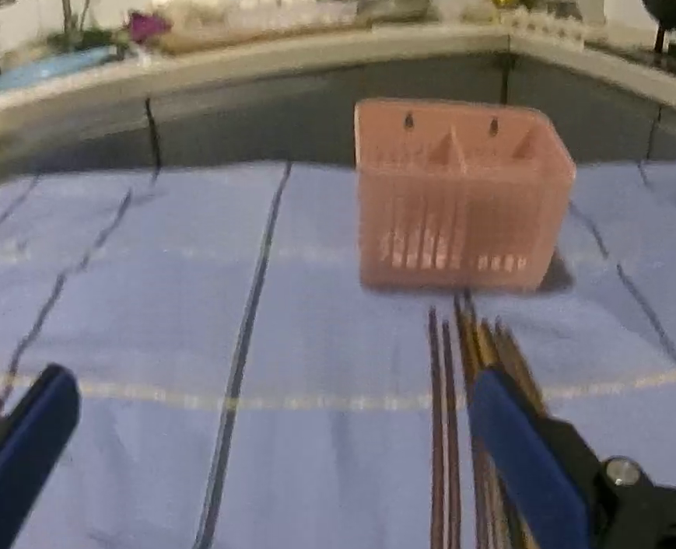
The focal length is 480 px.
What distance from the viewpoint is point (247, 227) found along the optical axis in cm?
43.8

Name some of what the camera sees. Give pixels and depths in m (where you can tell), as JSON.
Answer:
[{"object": "sink", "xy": [35, 69]}, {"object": "blue cloth", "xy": [187, 296], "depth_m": 0.357}, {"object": "pink perforated utensil basket", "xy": [461, 195], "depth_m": 0.322}]

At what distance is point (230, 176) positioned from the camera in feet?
1.719

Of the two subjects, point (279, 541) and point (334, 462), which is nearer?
point (279, 541)

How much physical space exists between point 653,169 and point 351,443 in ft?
1.930

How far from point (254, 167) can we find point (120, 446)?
37.8 cm

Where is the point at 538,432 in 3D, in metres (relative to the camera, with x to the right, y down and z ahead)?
(0.040, 0.031, 0.085)

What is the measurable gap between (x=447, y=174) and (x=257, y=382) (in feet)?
0.603

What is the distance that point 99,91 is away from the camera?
591 millimetres

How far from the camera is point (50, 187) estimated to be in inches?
19.78

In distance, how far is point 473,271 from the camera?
362 mm

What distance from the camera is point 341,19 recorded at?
0.814m

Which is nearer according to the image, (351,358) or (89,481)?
(89,481)

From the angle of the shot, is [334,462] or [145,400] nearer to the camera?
[334,462]

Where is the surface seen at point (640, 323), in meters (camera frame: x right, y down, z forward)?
(0.250, 0.043, 0.336)

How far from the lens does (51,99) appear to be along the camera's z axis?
56.0 centimetres

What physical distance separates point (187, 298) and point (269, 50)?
1.620 ft

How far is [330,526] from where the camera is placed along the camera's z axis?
224 mm
